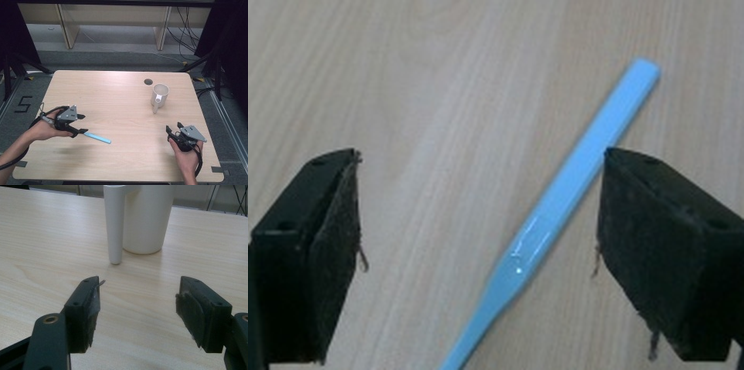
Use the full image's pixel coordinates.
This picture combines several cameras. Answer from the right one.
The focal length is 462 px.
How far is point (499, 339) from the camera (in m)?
0.167
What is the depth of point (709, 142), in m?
0.185
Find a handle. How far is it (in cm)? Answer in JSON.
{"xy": [571, 185], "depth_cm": 18.5}
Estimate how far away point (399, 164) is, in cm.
20.4
